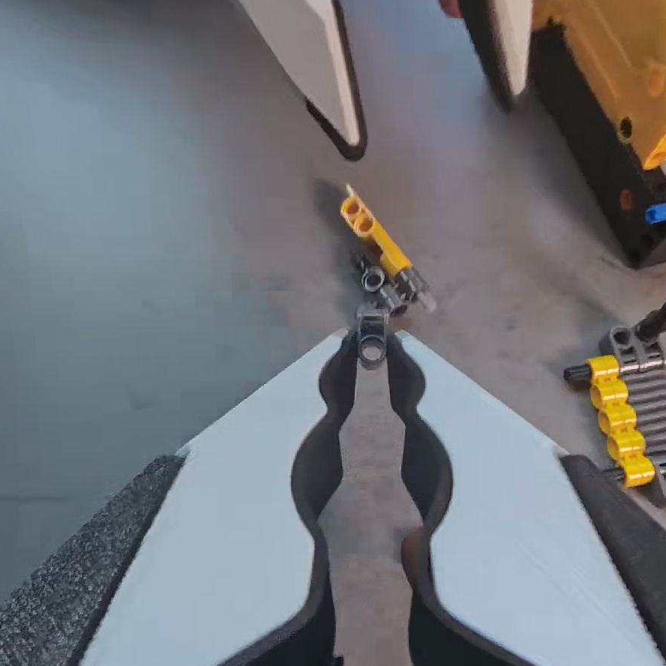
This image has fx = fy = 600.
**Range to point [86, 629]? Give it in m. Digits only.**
0.068

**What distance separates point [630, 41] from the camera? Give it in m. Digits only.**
0.167

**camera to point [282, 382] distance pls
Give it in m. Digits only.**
0.114

